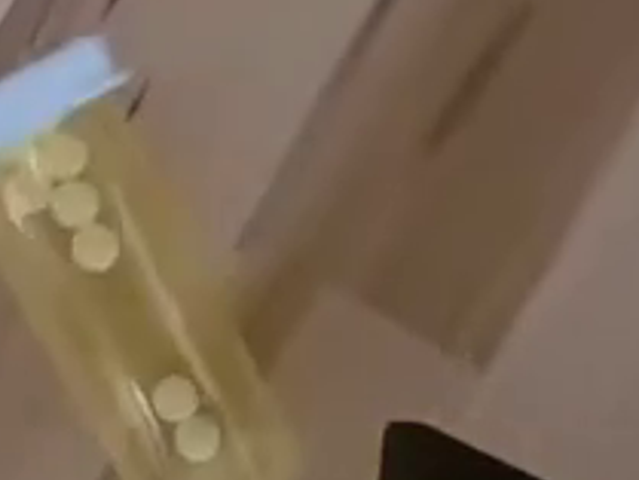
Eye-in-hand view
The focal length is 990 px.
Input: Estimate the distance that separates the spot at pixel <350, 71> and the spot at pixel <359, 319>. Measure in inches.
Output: 1.4
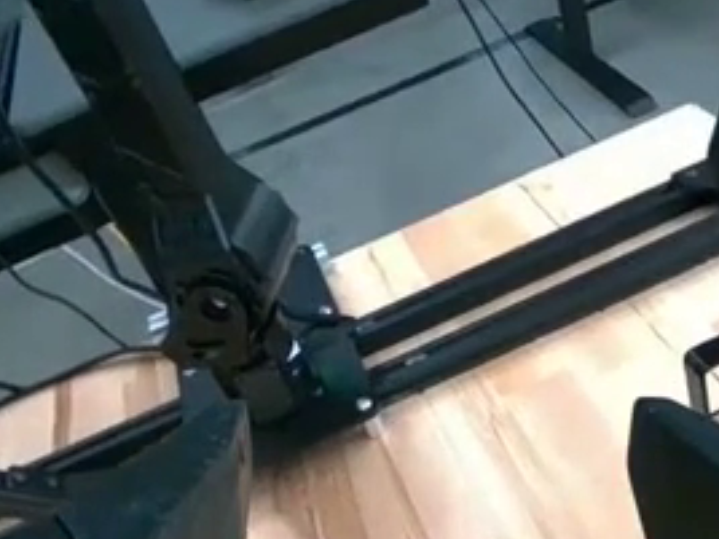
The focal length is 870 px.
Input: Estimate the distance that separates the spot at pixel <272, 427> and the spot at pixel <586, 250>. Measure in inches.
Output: 9.8
